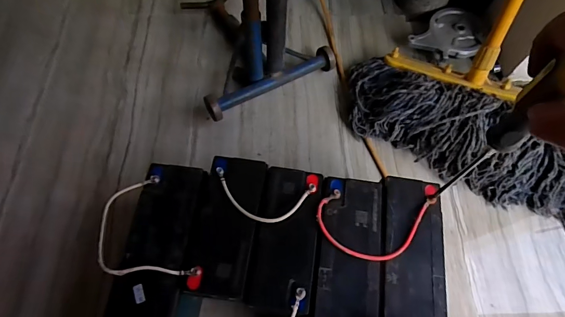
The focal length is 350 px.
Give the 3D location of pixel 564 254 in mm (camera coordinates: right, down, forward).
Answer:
(476, 163, 591)

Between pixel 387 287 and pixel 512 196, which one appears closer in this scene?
pixel 387 287

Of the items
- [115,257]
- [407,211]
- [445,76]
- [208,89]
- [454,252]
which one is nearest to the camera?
[115,257]

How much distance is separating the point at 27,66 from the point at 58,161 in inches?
11.41

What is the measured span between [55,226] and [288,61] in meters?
0.540

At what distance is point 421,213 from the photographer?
44.4cm

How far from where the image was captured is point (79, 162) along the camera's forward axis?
2.122 feet

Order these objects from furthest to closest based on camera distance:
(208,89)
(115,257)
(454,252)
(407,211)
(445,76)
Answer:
1. (208,89)
2. (445,76)
3. (454,252)
4. (407,211)
5. (115,257)

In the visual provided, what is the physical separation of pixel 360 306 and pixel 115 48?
718 mm

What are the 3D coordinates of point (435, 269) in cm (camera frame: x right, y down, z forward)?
(18.2, 13.3, 41.7)

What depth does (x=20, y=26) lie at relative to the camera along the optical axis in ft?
2.797

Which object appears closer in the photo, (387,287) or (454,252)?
(387,287)

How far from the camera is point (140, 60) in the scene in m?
0.752

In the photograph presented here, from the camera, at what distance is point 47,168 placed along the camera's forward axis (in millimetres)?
653

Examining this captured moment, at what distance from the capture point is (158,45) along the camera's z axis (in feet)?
2.536

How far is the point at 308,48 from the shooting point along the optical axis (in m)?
0.777

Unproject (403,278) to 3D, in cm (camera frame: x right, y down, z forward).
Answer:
(14.2, 14.1, 41.3)

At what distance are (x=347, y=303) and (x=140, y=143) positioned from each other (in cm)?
47.8

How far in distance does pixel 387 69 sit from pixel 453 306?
43.9 cm

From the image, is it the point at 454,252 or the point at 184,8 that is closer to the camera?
the point at 454,252

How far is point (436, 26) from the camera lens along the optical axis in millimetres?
761

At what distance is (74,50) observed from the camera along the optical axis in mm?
788

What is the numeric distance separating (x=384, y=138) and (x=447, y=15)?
1.119 feet
